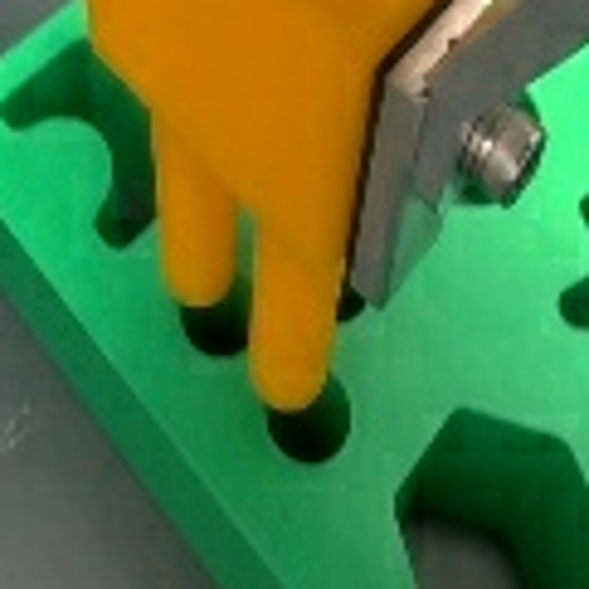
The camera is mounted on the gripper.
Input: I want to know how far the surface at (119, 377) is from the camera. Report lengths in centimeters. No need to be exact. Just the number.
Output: 20
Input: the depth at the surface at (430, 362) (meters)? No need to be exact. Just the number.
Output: 0.21
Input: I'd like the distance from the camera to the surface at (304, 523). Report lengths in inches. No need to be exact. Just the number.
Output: 7
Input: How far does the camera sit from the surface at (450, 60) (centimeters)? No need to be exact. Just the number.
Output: 11
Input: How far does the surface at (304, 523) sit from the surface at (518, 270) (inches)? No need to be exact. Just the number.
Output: 3
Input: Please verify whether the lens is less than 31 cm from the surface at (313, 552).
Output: yes
